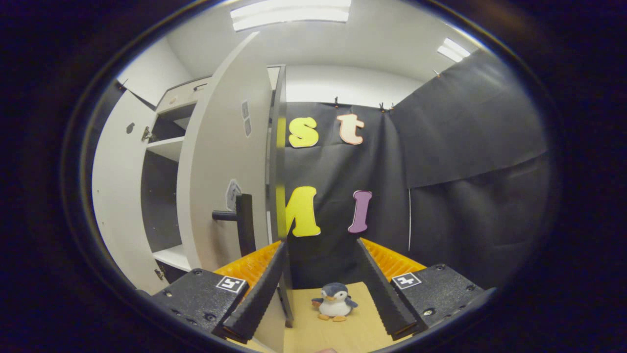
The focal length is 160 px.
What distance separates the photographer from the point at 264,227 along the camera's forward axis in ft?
0.967

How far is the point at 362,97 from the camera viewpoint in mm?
1094

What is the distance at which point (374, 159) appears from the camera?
3.078ft

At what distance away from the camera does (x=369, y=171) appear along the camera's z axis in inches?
36.39

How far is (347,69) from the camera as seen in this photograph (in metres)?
1.265

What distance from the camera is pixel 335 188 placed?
895 mm

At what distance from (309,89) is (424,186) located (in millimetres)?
1184

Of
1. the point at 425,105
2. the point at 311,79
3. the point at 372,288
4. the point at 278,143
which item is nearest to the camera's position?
the point at 372,288

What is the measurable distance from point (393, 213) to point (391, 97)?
1162mm

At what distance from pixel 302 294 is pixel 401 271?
901mm

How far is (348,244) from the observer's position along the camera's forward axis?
0.883m

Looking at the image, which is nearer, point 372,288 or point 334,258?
point 372,288

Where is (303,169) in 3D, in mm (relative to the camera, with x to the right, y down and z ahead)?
(-59, -67, 898)

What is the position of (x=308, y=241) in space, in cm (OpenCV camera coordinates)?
(-3.4, 40.0, 84.6)

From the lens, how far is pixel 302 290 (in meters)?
0.716

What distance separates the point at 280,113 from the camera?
37.9 centimetres

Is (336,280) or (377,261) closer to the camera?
(377,261)

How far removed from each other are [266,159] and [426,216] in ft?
3.098

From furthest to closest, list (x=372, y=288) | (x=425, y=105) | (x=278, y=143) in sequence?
(x=425, y=105), (x=278, y=143), (x=372, y=288)

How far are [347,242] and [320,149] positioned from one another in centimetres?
66.6

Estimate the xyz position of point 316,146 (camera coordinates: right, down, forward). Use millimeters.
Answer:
(12, -236, 946)

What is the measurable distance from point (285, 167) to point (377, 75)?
1.517m
